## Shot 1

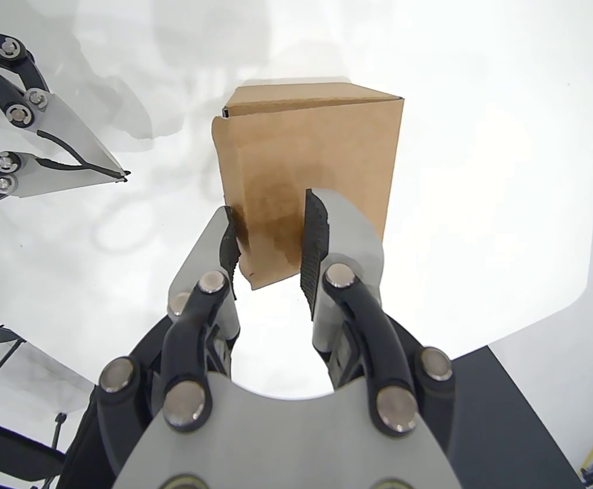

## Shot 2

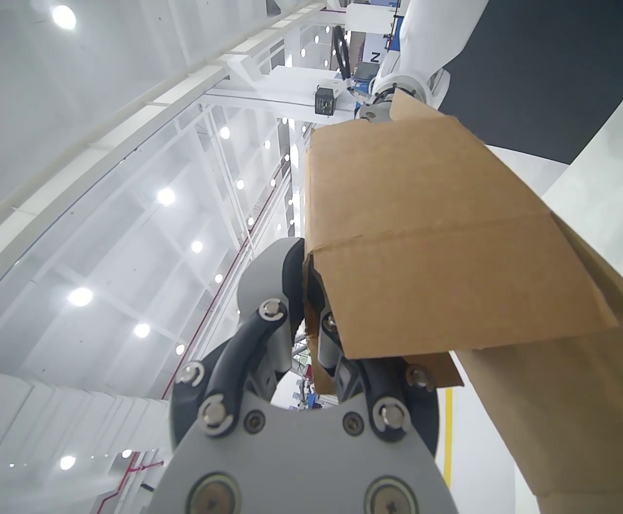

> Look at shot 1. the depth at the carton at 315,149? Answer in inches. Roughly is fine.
4 inches
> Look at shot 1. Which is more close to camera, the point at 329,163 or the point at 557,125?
the point at 329,163
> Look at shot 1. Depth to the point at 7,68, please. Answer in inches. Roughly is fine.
4 inches
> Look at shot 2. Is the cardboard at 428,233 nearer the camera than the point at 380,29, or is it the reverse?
the cardboard at 428,233
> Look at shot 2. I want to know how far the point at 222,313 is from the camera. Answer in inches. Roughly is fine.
274 inches
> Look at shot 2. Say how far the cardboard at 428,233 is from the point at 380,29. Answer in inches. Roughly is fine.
364 inches
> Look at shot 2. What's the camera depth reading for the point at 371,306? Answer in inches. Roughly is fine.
3 inches
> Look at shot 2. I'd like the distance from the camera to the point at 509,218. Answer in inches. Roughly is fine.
3 inches
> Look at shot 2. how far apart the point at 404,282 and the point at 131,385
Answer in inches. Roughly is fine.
274 inches
